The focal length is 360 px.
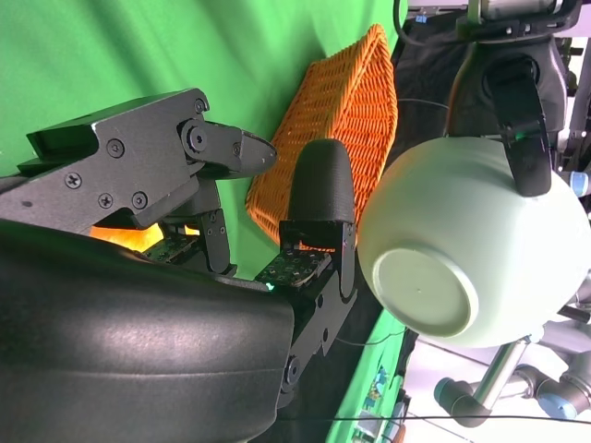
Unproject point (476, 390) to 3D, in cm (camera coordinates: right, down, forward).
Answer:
(60.1, 58.6, 122.2)

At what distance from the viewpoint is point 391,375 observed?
40.53 inches

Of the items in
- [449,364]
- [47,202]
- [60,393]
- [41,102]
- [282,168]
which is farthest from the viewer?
[449,364]

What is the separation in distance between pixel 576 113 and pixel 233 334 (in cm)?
509.9

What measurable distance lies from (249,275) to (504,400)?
55.74 inches

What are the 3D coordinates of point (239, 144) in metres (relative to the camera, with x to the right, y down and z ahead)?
(-0.024, -0.029, 0.138)

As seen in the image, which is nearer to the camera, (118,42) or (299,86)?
(118,42)

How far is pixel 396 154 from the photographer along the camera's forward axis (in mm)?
996

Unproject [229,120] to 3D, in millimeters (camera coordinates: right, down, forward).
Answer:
(-68, -95, 337)

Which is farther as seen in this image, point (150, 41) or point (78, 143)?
point (150, 41)

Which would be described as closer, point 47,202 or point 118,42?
point 47,202

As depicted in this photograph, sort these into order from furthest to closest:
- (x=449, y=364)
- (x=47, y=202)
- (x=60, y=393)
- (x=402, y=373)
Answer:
1. (x=449, y=364)
2. (x=402, y=373)
3. (x=47, y=202)
4. (x=60, y=393)

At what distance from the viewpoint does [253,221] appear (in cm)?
40.6

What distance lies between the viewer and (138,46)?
24.0 cm

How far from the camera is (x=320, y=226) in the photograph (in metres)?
0.149

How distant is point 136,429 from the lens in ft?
0.215

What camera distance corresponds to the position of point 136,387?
0.064 metres

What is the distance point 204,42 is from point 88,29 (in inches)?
3.93

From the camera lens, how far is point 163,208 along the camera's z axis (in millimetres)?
108

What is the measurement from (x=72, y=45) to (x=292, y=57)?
0.257 metres

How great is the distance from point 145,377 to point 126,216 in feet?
0.160

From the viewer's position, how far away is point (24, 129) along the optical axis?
190 millimetres

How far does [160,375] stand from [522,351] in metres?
1.432
